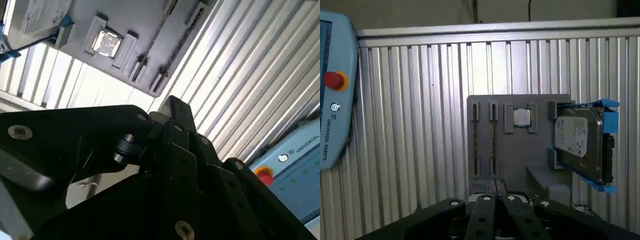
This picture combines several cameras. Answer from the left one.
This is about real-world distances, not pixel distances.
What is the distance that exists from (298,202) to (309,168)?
8.9 centimetres

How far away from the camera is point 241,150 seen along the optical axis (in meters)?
0.47

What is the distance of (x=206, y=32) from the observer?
0.36 metres

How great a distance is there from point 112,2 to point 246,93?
0.25m

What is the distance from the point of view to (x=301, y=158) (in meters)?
0.44

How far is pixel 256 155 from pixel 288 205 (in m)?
0.14

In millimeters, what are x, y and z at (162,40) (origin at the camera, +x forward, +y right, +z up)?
(358, 4, 114)

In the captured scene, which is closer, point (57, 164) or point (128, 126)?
point (57, 164)

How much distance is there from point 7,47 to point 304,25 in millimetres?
379

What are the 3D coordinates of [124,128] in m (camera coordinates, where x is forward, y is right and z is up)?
(0.101, -0.014, -0.003)

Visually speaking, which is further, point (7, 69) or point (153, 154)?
point (7, 69)

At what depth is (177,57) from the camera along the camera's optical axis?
37.0 centimetres

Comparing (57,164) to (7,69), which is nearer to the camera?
(57,164)

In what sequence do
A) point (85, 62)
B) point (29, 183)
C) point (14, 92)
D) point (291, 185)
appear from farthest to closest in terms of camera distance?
point (291, 185)
point (14, 92)
point (85, 62)
point (29, 183)

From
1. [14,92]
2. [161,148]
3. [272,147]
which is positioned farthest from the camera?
[272,147]

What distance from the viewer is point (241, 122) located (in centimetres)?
43.5

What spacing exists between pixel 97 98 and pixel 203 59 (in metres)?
0.18

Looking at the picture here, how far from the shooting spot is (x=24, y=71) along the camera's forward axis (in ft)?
1.28

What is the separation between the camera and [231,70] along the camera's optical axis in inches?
15.28

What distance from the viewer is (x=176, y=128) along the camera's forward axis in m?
0.12

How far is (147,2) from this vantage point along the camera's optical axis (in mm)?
333

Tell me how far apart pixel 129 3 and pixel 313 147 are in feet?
1.25

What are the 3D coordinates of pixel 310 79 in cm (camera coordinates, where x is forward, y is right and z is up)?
(39.3, 24.4, 6.6)
